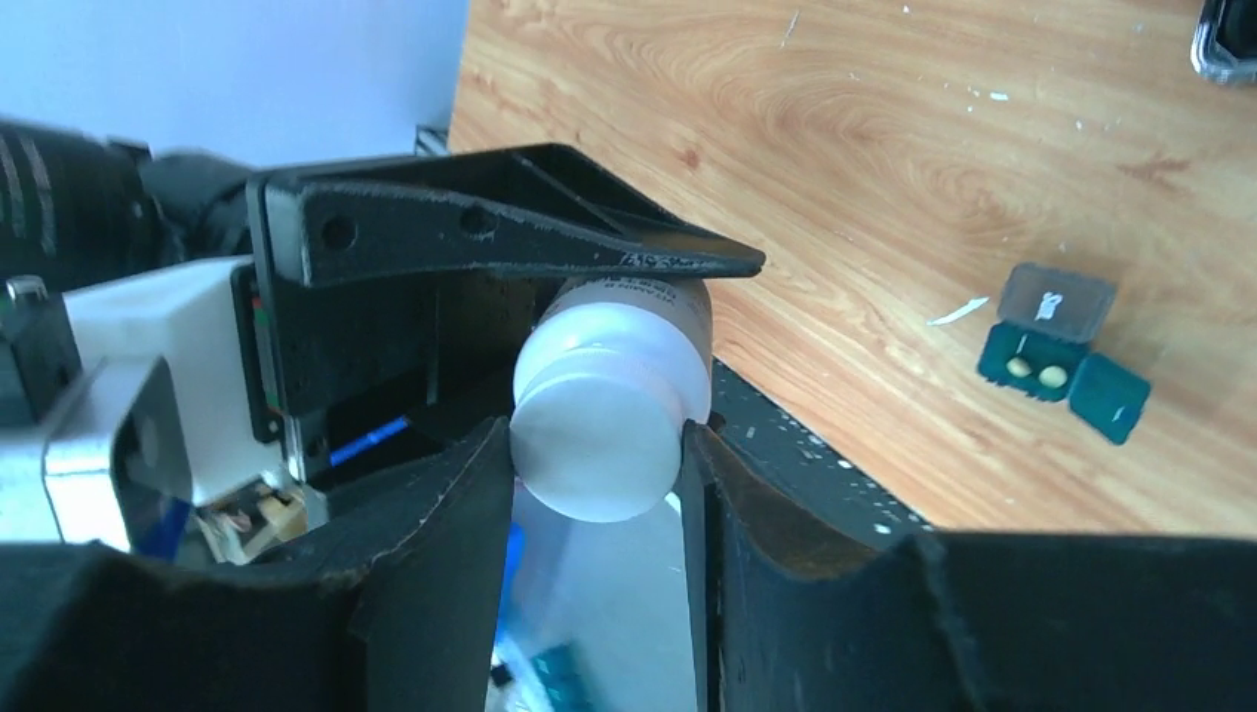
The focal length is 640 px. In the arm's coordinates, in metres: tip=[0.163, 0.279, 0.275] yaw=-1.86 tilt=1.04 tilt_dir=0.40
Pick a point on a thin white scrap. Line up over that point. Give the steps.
Thin white scrap: at (971, 307)
Going straight down, the gripper lands at: (987, 334)
Offset right in the picture ≈ -0.008 m
Offset up in the picture ≈ 0.013 m
Picture right, in the arm's axes = (cos(yaw), sin(yaw)) = (cos(-1.86), sin(-1.86)) = (-0.285, -0.958)
Picture up, in the arm's axes = (-sin(yaw), cos(yaw)) = (0.958, -0.285)
Move = offset right * picture right + offset up * picture up = -0.008 * (-0.285, -0.958) + 0.013 * (0.958, -0.285) = (0.015, 0.004) m
Target = tip + move = (0.163, 0.279) + (0.015, 0.004) = (0.178, 0.283) m
Length of the move = sqrt(0.015^2 + 0.004^2) = 0.016 m
Lined up to begin with (within 0.02 m)? 0.016 < 0.02, so yes
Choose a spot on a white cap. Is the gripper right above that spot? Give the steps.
White cap: at (595, 422)
Going straight down, the gripper lands at: (987, 334)
Offset right in the picture ≈ 0.014 m (as if seen from straight overhead; perspective puts the point's pixel left of the landing spot)
Offset up in the picture ≈ 0.006 m (as if seen from straight overhead; perspective puts the point's pixel below the landing spot)
Picture right, in the arm's axes = (cos(yaw), sin(yaw)) = (cos(-1.86), sin(-1.86)) = (-0.285, -0.958)
Picture up, in the arm's axes = (-sin(yaw), cos(yaw)) = (0.958, -0.285)
Move = offset right * picture right + offset up * picture up = 0.014 * (-0.285, -0.958) + 0.006 * (0.958, -0.285) = (0.002, -0.015) m
Target = tip + move = (0.163, 0.279) + (0.002, -0.015) = (0.165, 0.264) m
Length of the move = sqrt(0.002^2 + (-0.015)^2) = 0.015 m
Lined up (within 0.02 m)? 0.015 < 0.02, so yes
